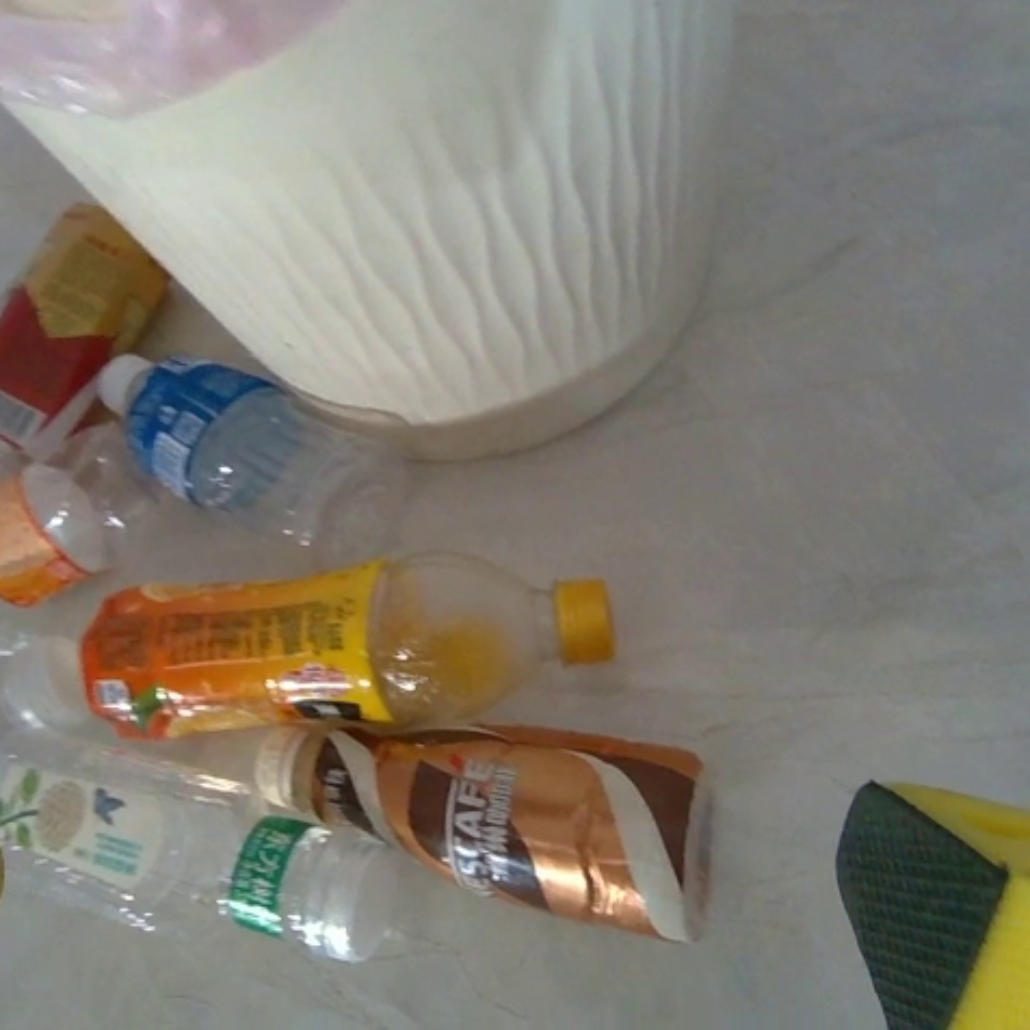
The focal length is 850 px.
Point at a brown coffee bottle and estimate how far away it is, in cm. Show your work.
Position in the image: (524, 825)
Opposite edges: (479, 889), (506, 725)
Size in the image = sqrt((506 - 479)^2 + (889 - 725)^2) = 166 px
True size ≈ 5.2 cm
Depth = focal length * true size / size in the image = 850 * 5.2 / 166 = 26.6 cm
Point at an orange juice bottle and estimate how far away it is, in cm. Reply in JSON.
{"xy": [329, 641], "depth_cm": 30.3}
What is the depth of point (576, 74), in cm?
19.6
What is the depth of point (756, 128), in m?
0.407
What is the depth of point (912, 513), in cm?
31.6
